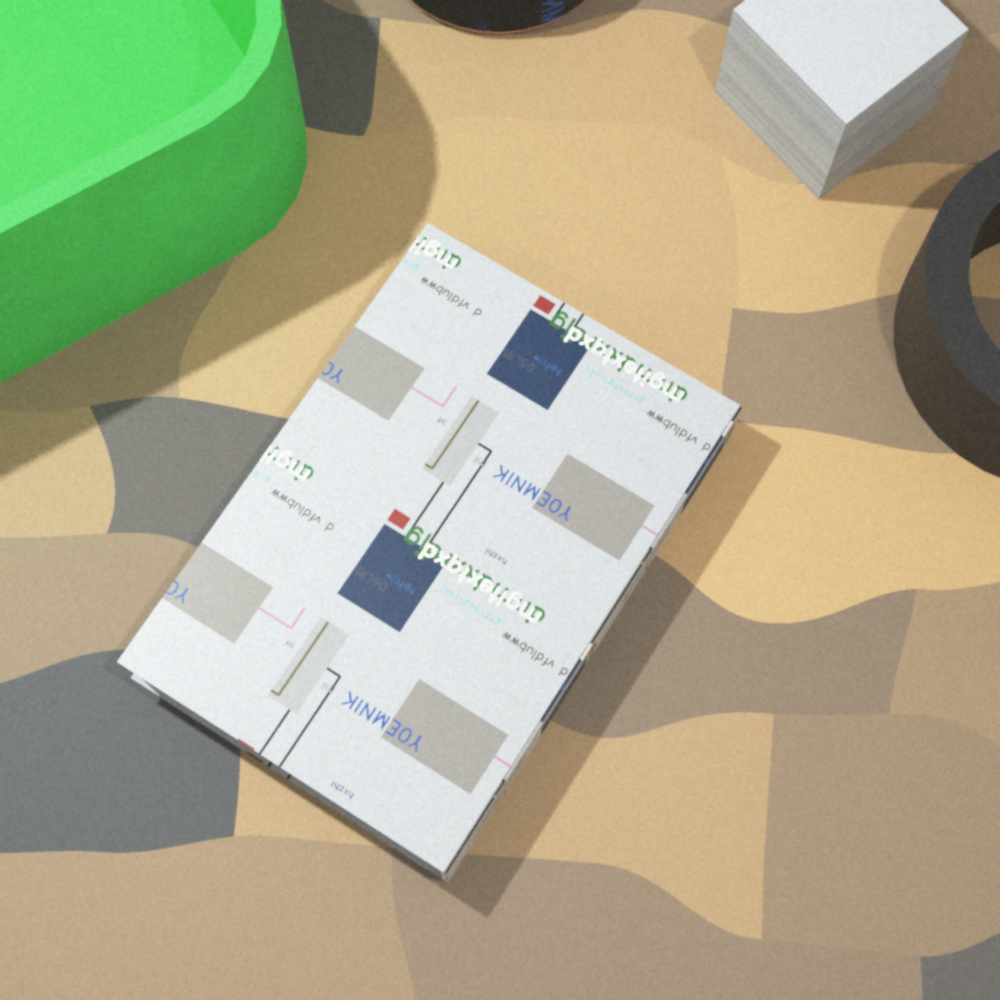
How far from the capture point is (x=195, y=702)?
1.869 ft

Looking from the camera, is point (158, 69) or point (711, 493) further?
point (158, 69)

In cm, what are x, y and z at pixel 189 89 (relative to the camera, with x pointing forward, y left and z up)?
(65.4, 10.6, 14.0)

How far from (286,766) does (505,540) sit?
9.5 cm

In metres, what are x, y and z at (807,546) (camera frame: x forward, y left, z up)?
(0.610, -0.098, -0.015)

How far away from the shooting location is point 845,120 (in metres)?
0.596

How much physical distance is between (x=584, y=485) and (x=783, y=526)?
0.227ft

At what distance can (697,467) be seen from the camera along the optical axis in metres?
0.593

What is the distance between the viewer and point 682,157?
651mm

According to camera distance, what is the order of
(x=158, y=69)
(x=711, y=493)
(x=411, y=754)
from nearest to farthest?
(x=411, y=754), (x=711, y=493), (x=158, y=69)

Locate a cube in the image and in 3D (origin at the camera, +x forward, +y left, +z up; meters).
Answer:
[835,77], at (0.601, -0.105, 0.133)

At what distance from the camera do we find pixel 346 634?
22.68 inches

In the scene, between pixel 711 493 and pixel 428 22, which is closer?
pixel 711 493

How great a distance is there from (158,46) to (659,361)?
0.209 m

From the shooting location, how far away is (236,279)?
2.088ft

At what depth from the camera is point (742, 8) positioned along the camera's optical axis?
60.8cm

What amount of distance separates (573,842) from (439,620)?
7.9cm

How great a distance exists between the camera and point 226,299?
634 mm
